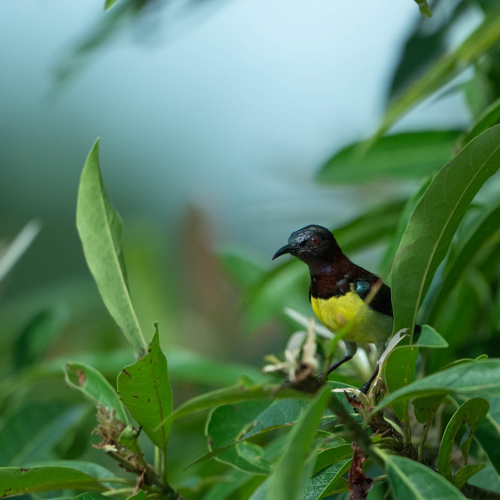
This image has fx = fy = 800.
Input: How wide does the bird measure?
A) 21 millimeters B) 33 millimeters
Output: B
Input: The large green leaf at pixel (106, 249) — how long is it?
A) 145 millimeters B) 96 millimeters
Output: B
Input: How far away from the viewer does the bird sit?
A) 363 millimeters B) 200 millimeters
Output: A
